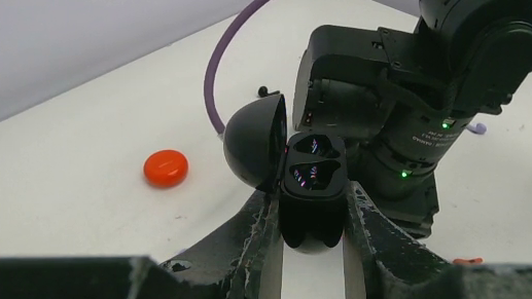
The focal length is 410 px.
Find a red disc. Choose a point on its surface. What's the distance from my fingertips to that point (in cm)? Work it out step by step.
Where the fingertips would meet: at (314, 190), depth: about 14.9 cm
Red disc: at (166, 167), depth: about 45.5 cm
Ahead = object depth - fingertip depth = 45.5 - 14.9 = 30.6 cm
Right of the fingertips: about -16.7 cm
Down from the fingertips: about 1.2 cm
Total distance = sqrt(ahead^2 + right^2 + down^2) = sqrt(30.6^2 + (-16.7)^2 + 1.2^2) = 34.9 cm
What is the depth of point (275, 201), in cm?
11.8
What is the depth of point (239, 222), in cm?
10.1
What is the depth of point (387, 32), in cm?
26.9
